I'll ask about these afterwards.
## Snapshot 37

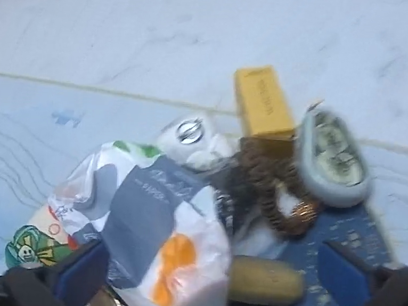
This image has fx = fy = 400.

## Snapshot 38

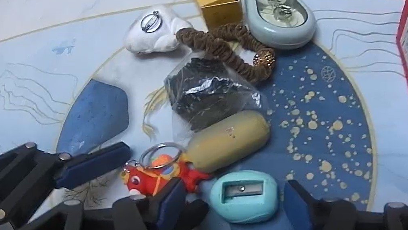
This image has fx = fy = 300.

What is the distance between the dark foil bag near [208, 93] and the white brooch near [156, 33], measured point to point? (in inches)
3.3

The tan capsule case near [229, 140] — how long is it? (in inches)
2.2

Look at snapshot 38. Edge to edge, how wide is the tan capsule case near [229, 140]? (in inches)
1.1

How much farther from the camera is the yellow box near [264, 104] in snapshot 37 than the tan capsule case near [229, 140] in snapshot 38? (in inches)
4.2

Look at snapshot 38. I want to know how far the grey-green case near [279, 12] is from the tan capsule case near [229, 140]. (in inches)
4.2

